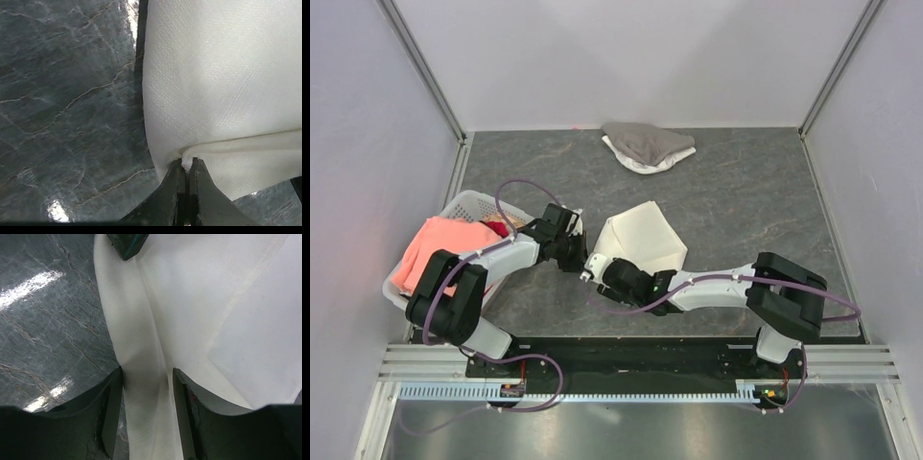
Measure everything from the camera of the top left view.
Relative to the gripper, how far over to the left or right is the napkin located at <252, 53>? It's 3.1 centimeters to the right.
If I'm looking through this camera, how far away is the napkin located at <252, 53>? The napkin located at <252, 53> sits about 15.5 centimeters away.
